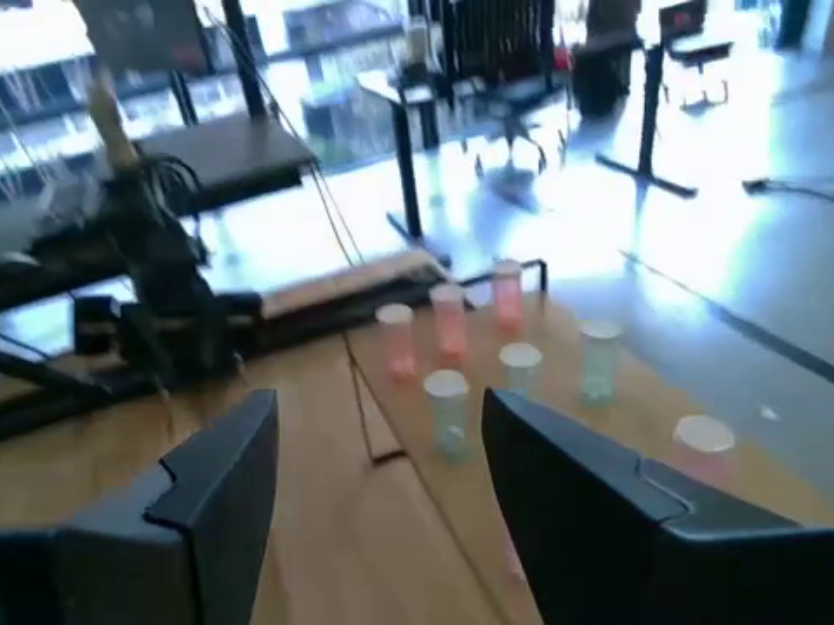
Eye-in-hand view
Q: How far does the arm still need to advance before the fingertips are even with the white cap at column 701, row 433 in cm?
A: 15.4 cm.
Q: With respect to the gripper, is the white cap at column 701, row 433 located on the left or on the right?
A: Right.
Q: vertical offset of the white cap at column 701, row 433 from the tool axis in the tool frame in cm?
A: Down: 10.4 cm.
